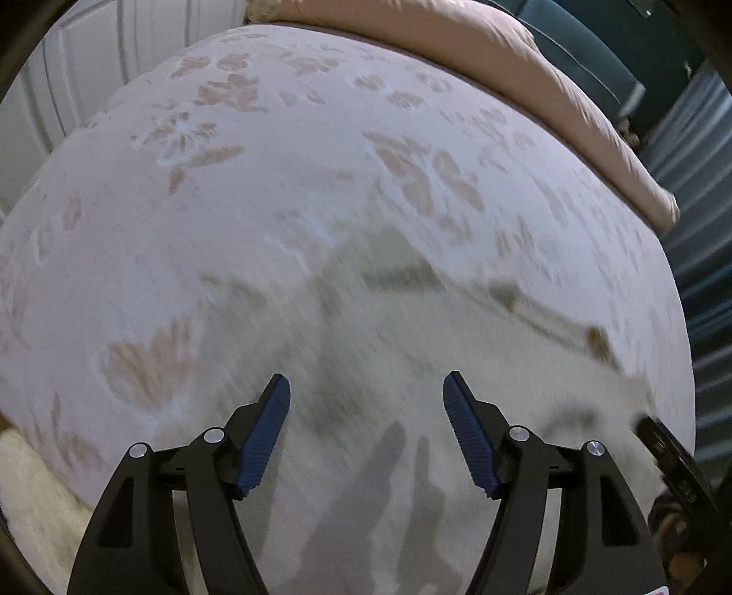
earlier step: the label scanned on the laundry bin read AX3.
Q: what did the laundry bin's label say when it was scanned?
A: the laundry bin's label said AX3.
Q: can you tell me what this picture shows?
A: a two-fingered gripper is held over a pale greyish piece of fabric, maybe a garment, spread on a bed with a faded floral cover.
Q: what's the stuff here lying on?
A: a bed with a floral cover
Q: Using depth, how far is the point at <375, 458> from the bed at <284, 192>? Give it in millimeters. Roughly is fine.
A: 203 mm
